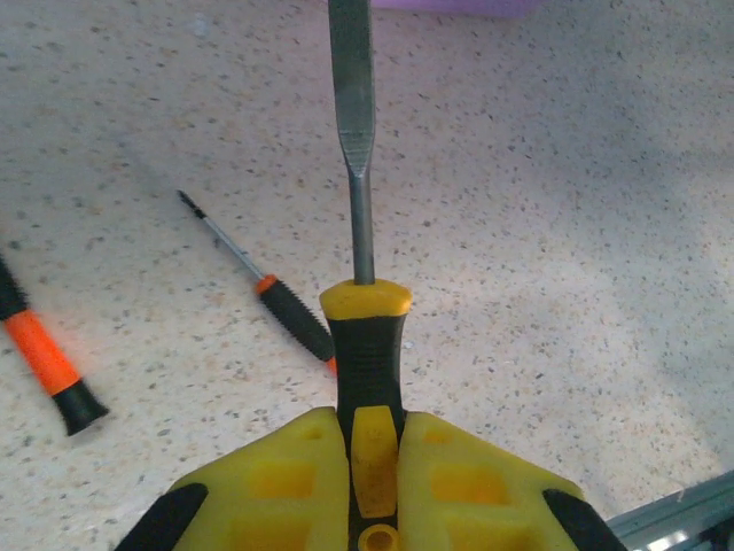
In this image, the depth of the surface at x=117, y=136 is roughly 181 millimetres.
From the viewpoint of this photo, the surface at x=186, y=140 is 190 millimetres away.
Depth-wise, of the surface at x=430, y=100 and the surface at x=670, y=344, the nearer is the surface at x=430, y=100.
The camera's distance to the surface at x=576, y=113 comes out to 269 millimetres.
